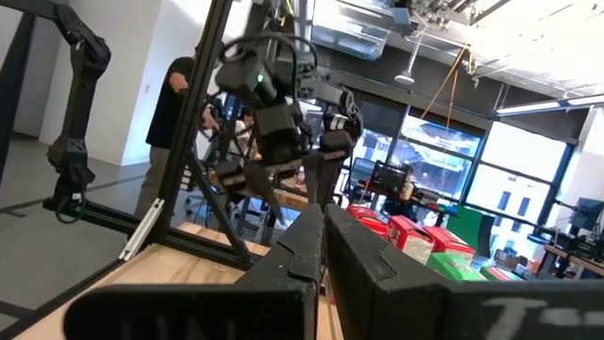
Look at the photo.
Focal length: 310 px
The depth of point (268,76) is 41.3 cm.
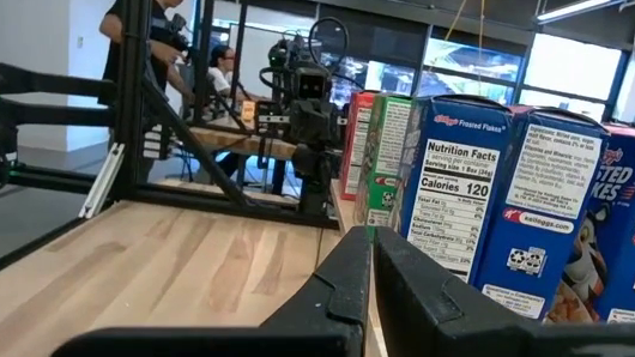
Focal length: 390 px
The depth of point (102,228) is 61.4 cm.
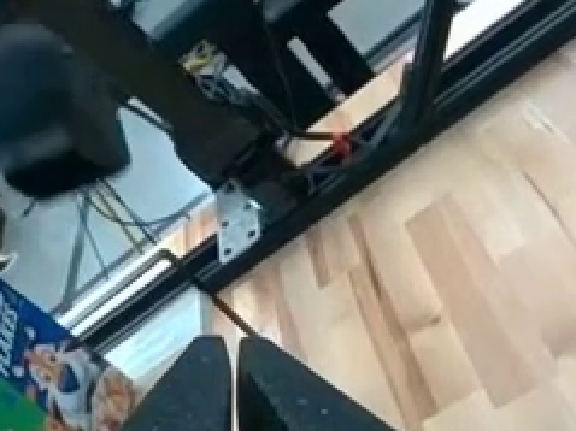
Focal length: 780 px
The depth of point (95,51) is 55.0 cm.
